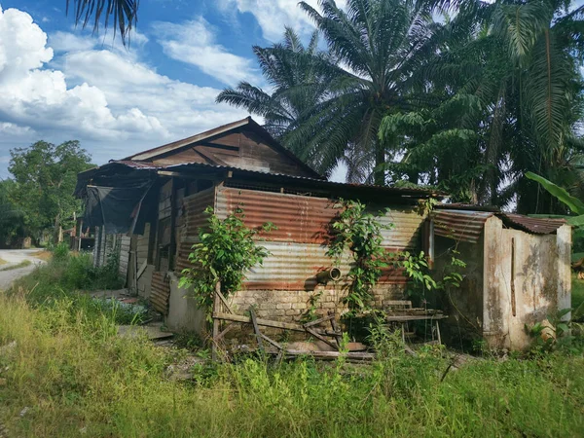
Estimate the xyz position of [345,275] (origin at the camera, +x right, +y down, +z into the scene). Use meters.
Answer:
(0.90, 0.97, 6.99)

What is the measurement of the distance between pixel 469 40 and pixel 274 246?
1385 cm

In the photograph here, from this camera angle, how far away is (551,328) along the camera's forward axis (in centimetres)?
695

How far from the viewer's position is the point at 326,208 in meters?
6.95

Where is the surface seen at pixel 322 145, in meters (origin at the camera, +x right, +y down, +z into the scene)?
(1.23, -2.94, 16.45)

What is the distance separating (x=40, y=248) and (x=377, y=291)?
45240 millimetres

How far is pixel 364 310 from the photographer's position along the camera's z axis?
6.85 meters

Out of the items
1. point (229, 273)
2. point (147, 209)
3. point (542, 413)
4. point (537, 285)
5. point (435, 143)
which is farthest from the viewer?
point (435, 143)

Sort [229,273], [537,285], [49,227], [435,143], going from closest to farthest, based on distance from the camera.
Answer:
[229,273], [537,285], [435,143], [49,227]

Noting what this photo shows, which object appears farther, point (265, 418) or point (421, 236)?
point (421, 236)

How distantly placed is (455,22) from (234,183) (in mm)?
11996

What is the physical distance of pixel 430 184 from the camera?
15008 millimetres

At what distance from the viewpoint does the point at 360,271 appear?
22.7ft

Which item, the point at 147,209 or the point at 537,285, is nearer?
the point at 537,285

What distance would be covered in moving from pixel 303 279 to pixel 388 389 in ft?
9.42

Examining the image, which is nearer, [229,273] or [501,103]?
[229,273]

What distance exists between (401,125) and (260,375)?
1153 centimetres

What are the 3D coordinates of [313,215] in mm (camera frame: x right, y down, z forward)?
(364, -57, 6844)

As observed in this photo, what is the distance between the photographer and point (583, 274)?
14711 millimetres

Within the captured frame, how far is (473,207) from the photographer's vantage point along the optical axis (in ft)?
26.8

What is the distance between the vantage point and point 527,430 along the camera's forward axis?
3.30 metres

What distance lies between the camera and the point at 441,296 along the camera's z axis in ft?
24.1

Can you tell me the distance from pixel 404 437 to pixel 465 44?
15.3m
